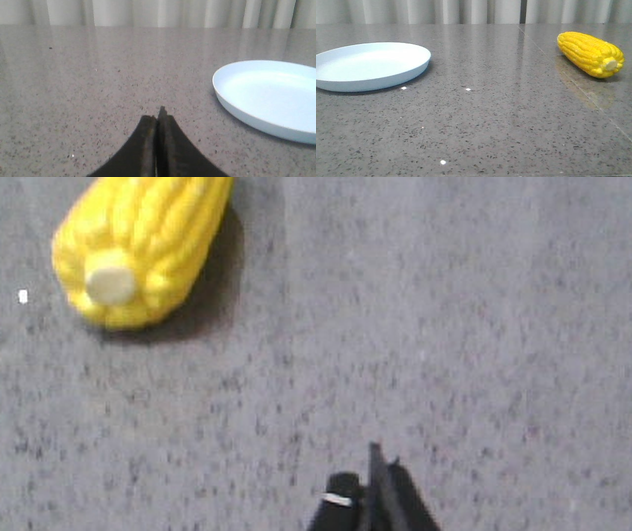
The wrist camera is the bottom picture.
Query: remaining fingertip advance to the corn at (150, 219)?
A. 7.4 cm
B. 3.7 cm
C. 14.7 cm
D. 1.9 cm
Result: C
Query: how far left right up down to get on the corn at (150, 219)
A. left by 7.4 cm, up by 1.6 cm
B. right by 7.4 cm, up by 1.6 cm
Result: A
